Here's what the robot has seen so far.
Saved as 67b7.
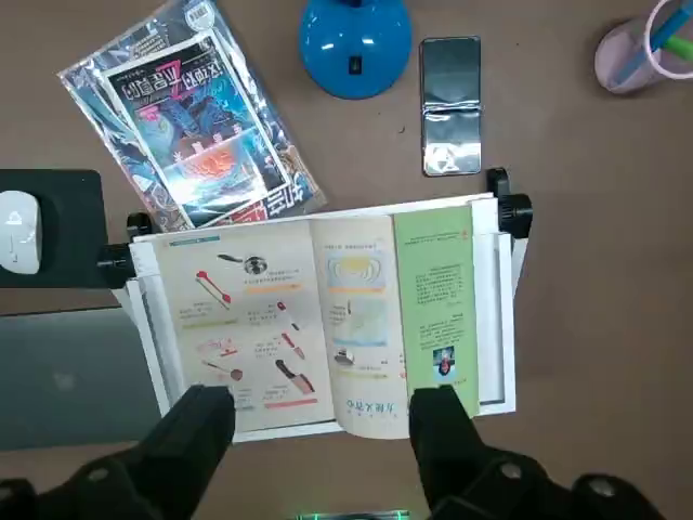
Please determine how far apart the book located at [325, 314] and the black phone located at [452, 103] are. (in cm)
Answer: Roughly 31.2cm.
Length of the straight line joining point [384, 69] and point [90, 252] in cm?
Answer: That's roughly 46.4cm.
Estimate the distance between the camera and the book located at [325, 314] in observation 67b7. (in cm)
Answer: Approximately 45.4cm.
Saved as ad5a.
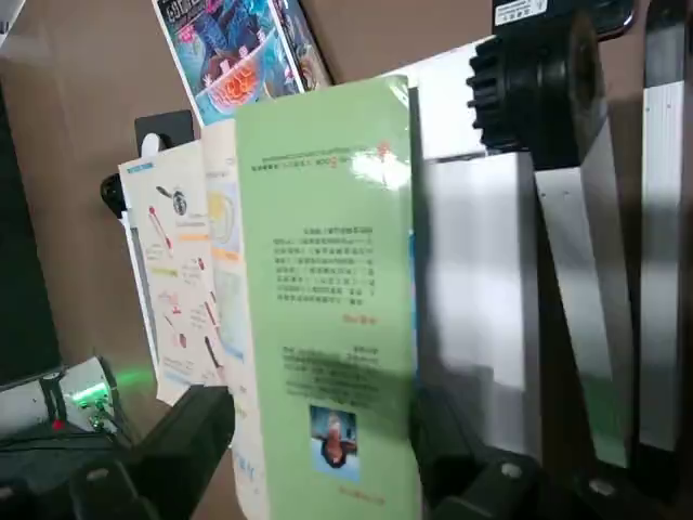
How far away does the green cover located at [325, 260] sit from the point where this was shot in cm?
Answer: It's 19.2cm away.
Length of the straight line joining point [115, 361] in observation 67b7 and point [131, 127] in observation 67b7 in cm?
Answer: 33.3cm or so.
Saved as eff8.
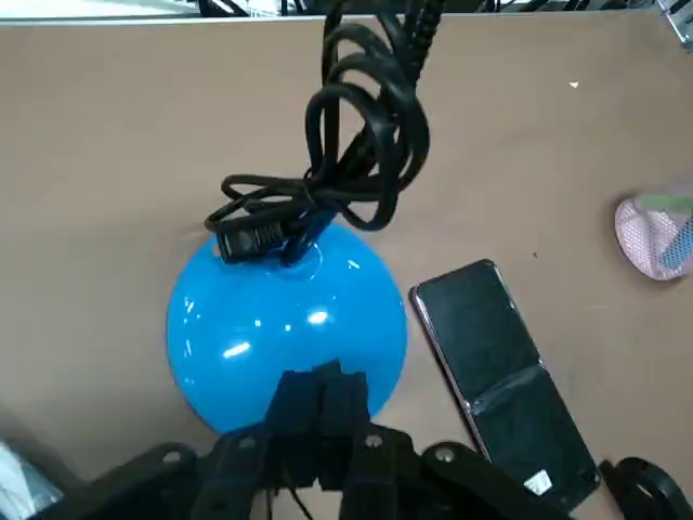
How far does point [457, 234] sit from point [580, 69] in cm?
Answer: Straight line: 27.5cm.
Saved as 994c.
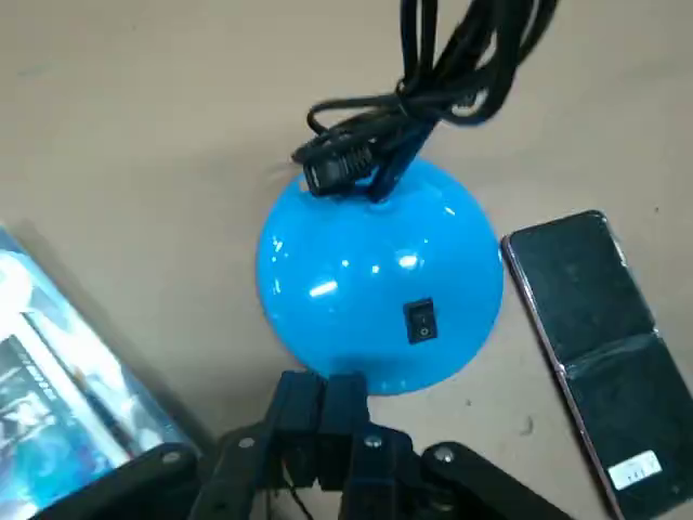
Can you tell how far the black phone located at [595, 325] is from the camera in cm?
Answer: Close to 24.7cm.
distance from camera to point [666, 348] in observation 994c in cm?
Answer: The camera is 25.0cm from point [666, 348] in observation 994c.
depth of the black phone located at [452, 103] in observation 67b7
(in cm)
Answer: The depth is 53.0cm.
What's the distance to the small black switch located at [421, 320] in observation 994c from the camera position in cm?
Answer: It's about 20.7cm away.
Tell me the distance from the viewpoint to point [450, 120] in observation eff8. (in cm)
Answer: The camera is 34.6cm from point [450, 120] in observation eff8.
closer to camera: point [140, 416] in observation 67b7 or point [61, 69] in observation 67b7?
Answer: Pretty sure it's point [61, 69] in observation 67b7.
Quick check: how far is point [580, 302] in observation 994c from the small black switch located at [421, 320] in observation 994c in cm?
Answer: I'd say 11.2cm.
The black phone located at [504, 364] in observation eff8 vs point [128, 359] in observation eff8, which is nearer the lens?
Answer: Point [128, 359] in observation eff8.
